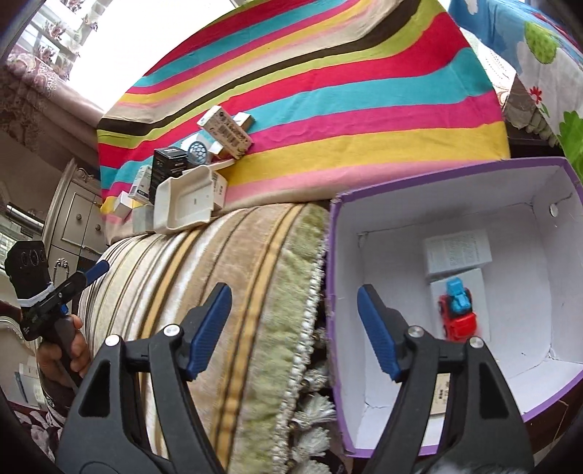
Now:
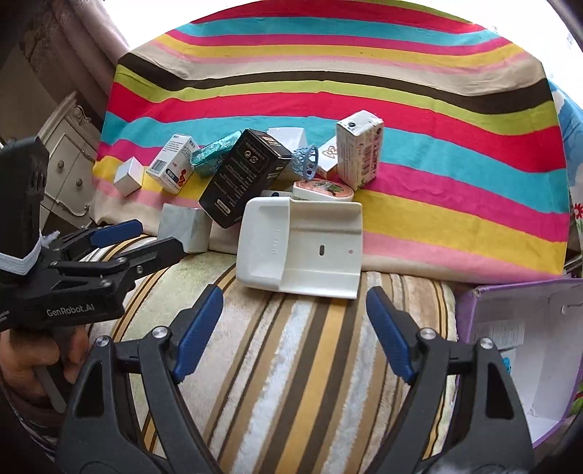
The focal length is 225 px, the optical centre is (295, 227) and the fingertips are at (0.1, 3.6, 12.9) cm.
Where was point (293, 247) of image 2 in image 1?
[182, 205]
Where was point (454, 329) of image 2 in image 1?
[309, 239]
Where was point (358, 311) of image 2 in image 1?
[206, 230]
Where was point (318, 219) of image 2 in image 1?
[190, 184]
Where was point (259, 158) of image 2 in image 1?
[163, 163]
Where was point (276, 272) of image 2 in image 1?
[165, 220]
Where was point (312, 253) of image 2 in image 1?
[191, 205]
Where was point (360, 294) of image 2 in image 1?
[214, 221]
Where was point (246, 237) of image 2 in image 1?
[155, 208]
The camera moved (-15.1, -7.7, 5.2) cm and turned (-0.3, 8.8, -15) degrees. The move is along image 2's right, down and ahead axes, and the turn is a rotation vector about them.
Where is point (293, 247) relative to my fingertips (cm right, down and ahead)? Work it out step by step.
Match in image 1: (182, 205)
Lens distortion: too large to triangulate
Depth by eye ≈ 15.7 cm
Right of the camera = (x − centre x) × depth / focal length = (293 − 295) × 15.7 / 225 = -0.1 cm
Down from the camera = (y − centre y) × depth / focal length = (247 − 227) × 15.7 / 225 = 1.4 cm
From the fingertips = (right, down, depth) − fingertips = (-0.1, 1.4, 15.7) − (0.1, 3.6, 12.9) = (-0.2, -2.2, 2.8) cm
Would closing now pinch that exact spot? no
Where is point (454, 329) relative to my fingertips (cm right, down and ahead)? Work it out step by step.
Match in image 1: (309, 239)
Lens distortion: too large to triangulate
Depth by eye ≈ 13.5 cm
Right of the camera ≈ 13.0 cm
Down from the camera ≈ 8.4 cm
From the fingertips = (right, down, depth) − fingertips = (13.0, 8.4, 13.5) − (0.1, 3.6, 12.9) = (12.9, 4.8, 0.6) cm
Would closing now pinch that exact spot? no
